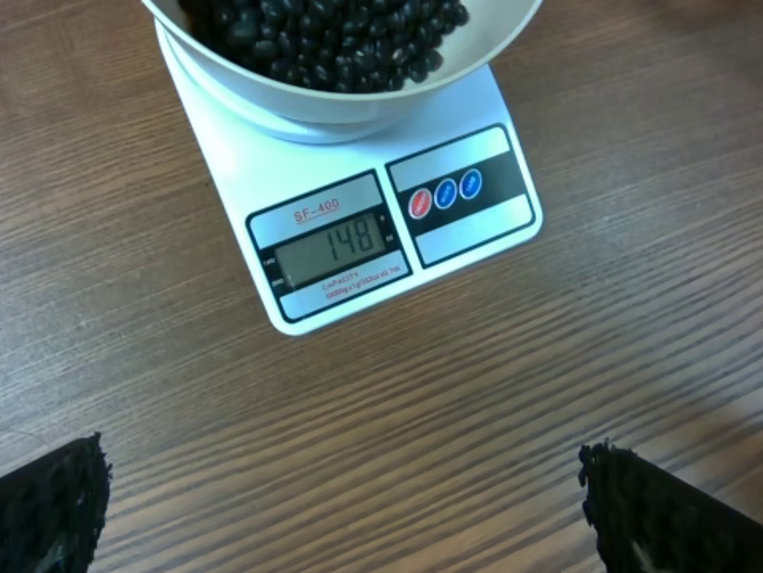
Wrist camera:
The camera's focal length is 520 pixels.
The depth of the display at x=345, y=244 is 10 in.
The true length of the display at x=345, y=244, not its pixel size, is 2 in.
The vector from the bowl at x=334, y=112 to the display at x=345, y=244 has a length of 3 in.
